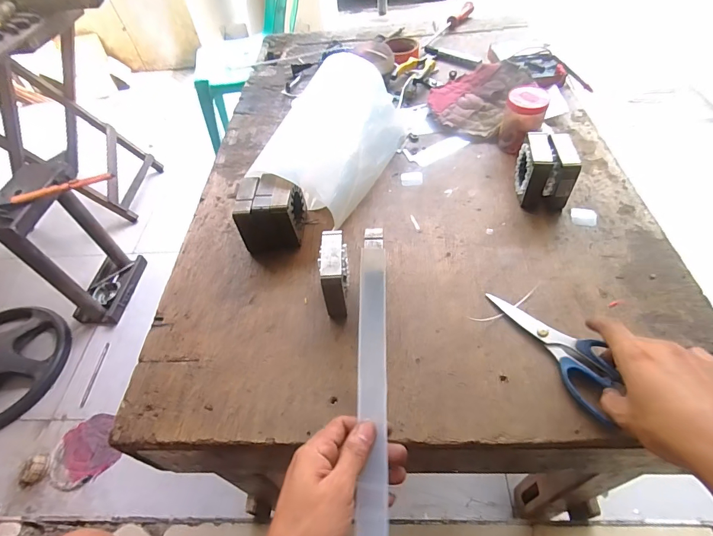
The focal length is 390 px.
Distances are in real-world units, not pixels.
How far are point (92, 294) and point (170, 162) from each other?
737 millimetres

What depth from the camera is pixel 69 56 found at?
4.601 ft

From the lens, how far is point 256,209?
484mm

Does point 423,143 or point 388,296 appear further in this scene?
point 423,143

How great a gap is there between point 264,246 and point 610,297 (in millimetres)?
424

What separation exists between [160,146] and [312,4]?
122.1 centimetres

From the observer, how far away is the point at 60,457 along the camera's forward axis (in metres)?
1.058

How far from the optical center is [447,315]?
1.493 ft

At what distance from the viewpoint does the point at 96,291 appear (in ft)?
4.404

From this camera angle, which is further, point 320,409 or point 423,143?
point 423,143

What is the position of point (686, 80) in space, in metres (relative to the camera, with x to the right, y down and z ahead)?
(1.741, -0.985, 2.074)

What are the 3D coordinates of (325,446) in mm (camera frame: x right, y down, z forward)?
(-27, 153, 339)

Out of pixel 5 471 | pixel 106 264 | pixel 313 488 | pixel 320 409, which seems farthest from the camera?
pixel 106 264

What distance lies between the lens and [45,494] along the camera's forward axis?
1.009 metres

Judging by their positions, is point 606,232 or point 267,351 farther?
point 606,232

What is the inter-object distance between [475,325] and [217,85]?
1.326 m

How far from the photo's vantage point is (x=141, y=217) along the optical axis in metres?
1.622

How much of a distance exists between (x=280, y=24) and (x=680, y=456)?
1.448m

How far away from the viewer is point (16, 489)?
1030 mm

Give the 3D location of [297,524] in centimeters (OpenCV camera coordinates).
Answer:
(-4.3, 18.7, 28.8)

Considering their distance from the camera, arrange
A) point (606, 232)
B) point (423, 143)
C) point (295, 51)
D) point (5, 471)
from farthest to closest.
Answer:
1. point (5, 471)
2. point (295, 51)
3. point (423, 143)
4. point (606, 232)

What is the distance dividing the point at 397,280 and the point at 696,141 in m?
2.062

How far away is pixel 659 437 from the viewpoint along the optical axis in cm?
27.5
